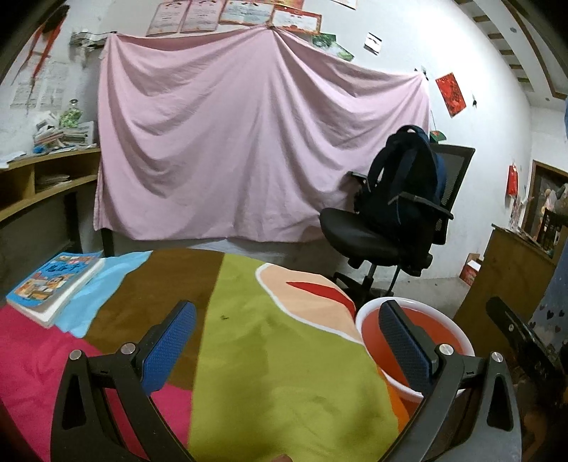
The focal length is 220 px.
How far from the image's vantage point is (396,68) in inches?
35.35

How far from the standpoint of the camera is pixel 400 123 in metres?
1.02

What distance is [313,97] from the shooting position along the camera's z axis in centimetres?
90.3

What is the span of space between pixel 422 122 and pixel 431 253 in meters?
1.06

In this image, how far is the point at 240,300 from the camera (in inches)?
11.37

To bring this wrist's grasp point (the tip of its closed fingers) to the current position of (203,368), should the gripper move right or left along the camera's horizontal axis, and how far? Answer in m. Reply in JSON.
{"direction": "left", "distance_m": 0.080}

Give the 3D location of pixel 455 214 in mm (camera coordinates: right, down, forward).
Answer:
(1469, -214, 1445)

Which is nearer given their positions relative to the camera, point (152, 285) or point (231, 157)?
point (152, 285)

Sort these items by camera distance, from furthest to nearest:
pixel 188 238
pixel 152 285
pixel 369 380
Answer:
pixel 188 238 → pixel 152 285 → pixel 369 380

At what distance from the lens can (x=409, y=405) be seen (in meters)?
0.20

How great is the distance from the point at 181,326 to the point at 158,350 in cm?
2.5

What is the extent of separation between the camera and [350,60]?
0.85 metres

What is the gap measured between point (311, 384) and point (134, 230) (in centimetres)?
106.3

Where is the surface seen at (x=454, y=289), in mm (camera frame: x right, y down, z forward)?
(1577, 462, 1536)

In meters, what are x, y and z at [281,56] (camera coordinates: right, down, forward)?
(-0.018, -0.905, 0.794)

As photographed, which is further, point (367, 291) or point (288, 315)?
point (367, 291)

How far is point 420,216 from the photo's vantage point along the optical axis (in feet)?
1.97

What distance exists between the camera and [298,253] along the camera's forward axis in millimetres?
1243

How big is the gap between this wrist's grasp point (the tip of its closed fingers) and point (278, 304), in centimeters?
17.6

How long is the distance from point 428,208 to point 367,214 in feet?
0.99

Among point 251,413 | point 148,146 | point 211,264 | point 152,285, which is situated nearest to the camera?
point 251,413

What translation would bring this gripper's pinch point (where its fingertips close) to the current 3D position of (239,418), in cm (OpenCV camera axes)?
(-3.7, 11.2, 0.0)

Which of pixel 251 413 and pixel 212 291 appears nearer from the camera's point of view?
pixel 251 413

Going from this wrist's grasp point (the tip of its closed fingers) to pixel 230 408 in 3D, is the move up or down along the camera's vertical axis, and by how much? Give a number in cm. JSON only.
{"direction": "down", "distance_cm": 10.7}

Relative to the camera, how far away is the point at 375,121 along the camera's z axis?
99.1 cm

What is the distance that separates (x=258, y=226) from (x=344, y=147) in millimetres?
611

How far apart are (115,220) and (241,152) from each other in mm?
718
